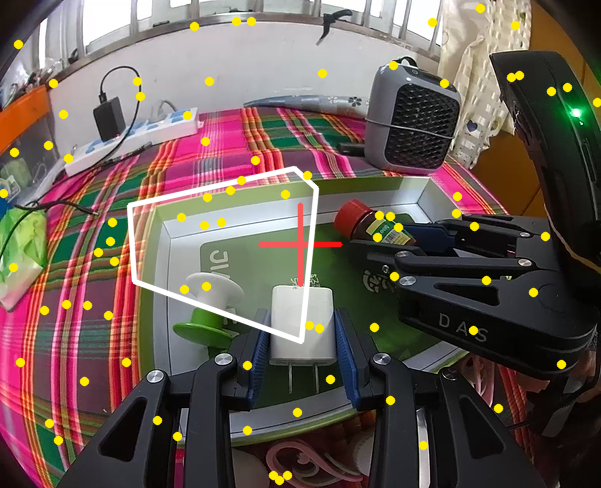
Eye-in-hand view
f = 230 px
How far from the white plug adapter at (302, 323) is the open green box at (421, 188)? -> That's roughly 177 millimeters.
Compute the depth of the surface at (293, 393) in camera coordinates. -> Around 106 millimeters.
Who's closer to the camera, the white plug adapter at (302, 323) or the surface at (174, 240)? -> The white plug adapter at (302, 323) is the nearer one.
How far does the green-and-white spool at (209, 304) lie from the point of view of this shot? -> Roughly 108 millimeters from the viewpoint.
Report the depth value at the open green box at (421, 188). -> 198 millimeters.
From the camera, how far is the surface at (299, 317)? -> The depth is 110 millimeters.
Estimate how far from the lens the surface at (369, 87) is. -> Maybe 503 millimeters.
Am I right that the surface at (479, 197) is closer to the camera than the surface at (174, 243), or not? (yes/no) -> No
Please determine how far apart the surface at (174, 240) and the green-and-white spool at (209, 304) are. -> roughly 82 millimeters
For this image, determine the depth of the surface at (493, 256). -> Depth: 105 millimeters.
